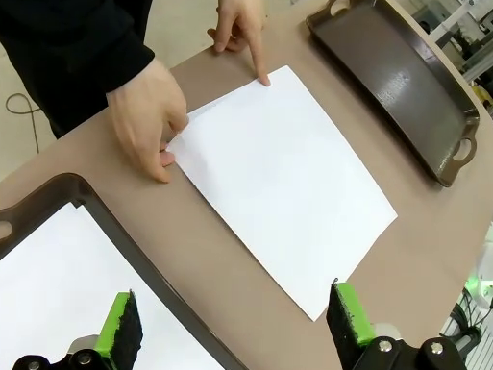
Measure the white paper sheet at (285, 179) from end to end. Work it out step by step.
Actual size ≈ 30.5 cm
Edges: (219, 99), (357, 266)
Size in the image = √((357 - 219)² + (266 - 99)²) = 217 px
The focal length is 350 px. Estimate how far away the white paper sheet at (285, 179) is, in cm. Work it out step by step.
Depth = focal length · actual size / size in the image = 350 · 30.5 / 217 = 49.2 cm
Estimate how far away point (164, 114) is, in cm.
36.9
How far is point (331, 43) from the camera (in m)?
0.564
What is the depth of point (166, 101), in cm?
35.8
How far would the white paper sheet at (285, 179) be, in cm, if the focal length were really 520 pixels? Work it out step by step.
Depth = focal length · actual size / size in the image = 520 · 30.5 / 217 = 73.1 cm
